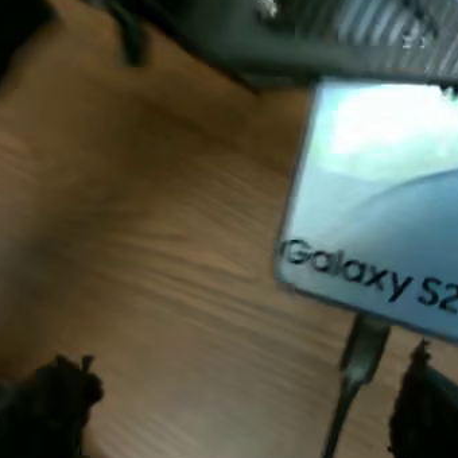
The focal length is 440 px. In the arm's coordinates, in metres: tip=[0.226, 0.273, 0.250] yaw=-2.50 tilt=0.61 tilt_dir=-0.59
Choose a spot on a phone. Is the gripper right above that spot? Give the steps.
Phone: pixel (433, 165)
Where the gripper would land: (322, 311)
Error right in the image ~ 0.048 m
Error up in the image ~ 0.056 m
Image right, in the arm's axes = (cos(yaw), sin(yaw)) = (cos(-2.50), sin(-2.50)) = (-0.801, -0.598)
Image up, in the arm's axes = (-sin(yaw), cos(yaw)) = (0.598, -0.801)
Move = error right * image right + error up * image up = 0.048 * (-0.801, -0.598) + 0.056 * (0.598, -0.801) = (-0.005, -0.074) m
New position = tip + move = (0.226, 0.273) + (-0.005, -0.074) = (0.221, 0.199) m
Length of the move = sqrt((-0.005)**2 + (-0.074)**2) = 0.074 m
Lined up (within 0.02 m)? 0.074 >= 0.02, so no
